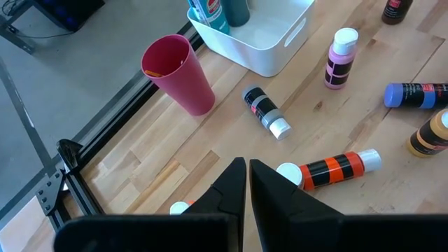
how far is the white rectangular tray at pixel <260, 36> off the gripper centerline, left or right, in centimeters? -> Right 5.7 centimeters.
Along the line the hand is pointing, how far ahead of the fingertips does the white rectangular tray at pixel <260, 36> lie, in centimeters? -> 38.4 centimeters.
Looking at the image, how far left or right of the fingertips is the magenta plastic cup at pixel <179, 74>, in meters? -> Left 0.073 meters.
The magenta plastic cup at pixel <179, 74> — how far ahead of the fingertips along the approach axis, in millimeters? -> 214 millimeters.
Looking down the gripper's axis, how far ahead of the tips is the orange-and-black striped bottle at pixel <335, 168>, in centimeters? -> 15.3 centimeters.
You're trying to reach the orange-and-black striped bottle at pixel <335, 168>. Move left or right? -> Right.
